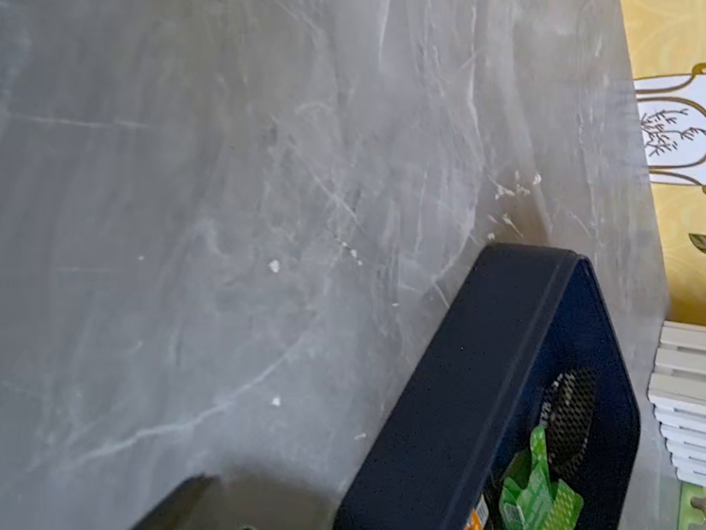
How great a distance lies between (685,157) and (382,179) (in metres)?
0.45

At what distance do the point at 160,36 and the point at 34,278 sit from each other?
7.8cm

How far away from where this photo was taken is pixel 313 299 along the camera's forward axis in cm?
25.3

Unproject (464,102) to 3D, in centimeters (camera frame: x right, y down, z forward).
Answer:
(6.4, -8.8, 31.4)

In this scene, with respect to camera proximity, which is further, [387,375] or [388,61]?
[387,375]

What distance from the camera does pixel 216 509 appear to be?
11.0 centimetres

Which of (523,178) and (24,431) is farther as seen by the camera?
(523,178)

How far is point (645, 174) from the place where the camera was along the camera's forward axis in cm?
55.1

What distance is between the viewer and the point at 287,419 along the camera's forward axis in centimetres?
25.0

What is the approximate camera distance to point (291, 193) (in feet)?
0.78

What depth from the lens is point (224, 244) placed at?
222 mm

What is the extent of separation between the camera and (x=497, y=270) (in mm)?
323

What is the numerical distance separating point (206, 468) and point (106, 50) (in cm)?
13.6

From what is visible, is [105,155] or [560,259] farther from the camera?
[560,259]

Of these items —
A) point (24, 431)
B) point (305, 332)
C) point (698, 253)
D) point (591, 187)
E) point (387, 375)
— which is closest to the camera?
point (24, 431)

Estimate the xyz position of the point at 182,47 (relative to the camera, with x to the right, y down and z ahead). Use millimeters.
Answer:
(-56, -70, 203)

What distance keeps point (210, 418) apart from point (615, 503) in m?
0.30

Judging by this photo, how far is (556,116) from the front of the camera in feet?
1.30

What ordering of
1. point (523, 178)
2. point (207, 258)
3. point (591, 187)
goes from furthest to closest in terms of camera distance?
1. point (591, 187)
2. point (523, 178)
3. point (207, 258)

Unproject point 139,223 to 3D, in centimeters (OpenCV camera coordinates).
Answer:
(-6.6, -1.4, 20.1)

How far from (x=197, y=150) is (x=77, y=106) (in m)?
0.04

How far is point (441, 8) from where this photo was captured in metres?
0.29

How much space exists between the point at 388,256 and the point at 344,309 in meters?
0.03
